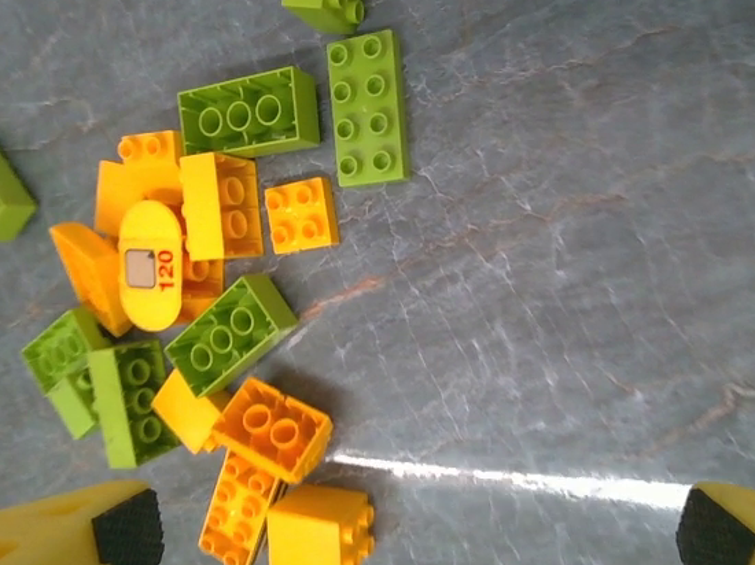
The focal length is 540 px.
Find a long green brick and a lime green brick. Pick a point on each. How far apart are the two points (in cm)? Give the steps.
Long green brick: at (367, 102), depth: about 23.5 cm
Lime green brick: at (129, 376), depth: about 28.1 cm
Offset in the image plane: about 18.1 cm
Depth offset = 28.1 - 23.5 = 4.6 cm
Total distance = sqrt(offset in the image plane^2 + depth offset^2) = sqrt(18.1^2 + 4.6^2) = 18.7 cm
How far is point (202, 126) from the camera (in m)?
0.251
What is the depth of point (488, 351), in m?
0.239
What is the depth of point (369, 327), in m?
0.257
